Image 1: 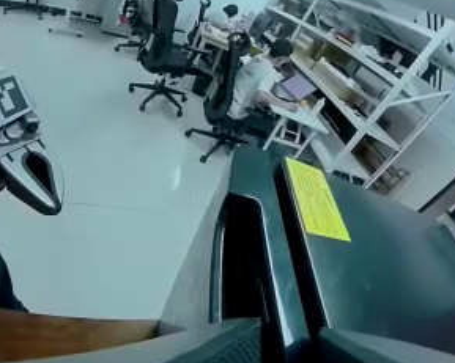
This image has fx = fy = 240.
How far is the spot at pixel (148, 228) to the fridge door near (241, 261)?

I get 1.53 metres.

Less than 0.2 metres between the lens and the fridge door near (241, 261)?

Yes.

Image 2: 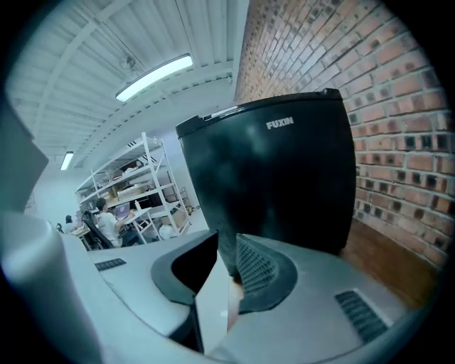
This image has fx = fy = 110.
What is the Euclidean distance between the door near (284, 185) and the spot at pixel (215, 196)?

About 0.14 metres apart.

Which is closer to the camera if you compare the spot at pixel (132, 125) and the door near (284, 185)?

The door near (284, 185) is closest.

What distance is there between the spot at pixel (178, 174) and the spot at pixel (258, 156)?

Around 3.25 metres.

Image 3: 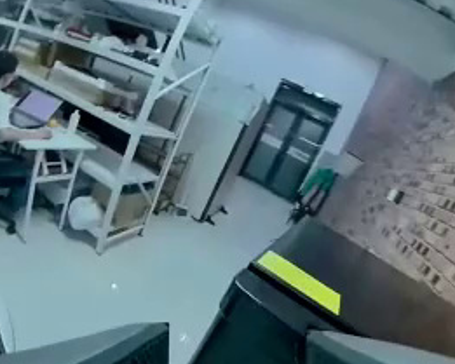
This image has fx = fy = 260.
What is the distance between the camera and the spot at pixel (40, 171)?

It's about 1.62 metres away.

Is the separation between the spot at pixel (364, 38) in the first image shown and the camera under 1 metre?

No.

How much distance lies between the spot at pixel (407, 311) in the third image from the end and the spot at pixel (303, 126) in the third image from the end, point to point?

2.14 metres or so.

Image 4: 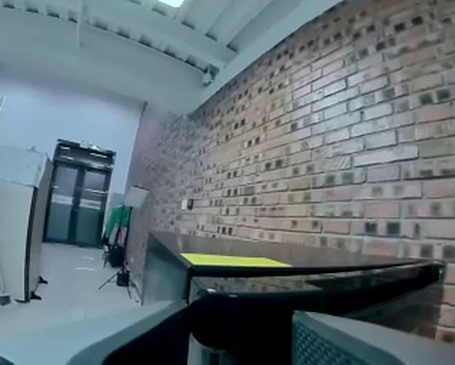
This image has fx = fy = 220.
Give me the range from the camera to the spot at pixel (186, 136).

Roughly 2.39 metres from the viewpoint.

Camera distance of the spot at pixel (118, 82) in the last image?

2.00 metres or so.

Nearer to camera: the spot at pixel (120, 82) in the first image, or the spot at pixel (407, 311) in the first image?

the spot at pixel (407, 311) in the first image

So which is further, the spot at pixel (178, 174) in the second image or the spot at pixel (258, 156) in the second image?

It would be the spot at pixel (178, 174) in the second image.

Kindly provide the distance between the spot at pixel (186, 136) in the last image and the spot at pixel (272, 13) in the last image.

I'd say 1.48 metres.

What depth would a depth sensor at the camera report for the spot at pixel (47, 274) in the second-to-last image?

Roughly 1.50 metres.

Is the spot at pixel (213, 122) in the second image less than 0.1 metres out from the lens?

No.

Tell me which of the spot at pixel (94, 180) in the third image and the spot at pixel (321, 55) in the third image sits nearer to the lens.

The spot at pixel (94, 180) in the third image, it seems.

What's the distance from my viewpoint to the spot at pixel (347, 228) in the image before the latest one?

The spot at pixel (347, 228) in the image before the latest one sits about 2.47 metres away.

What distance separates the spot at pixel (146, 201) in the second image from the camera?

About 2.66 metres.

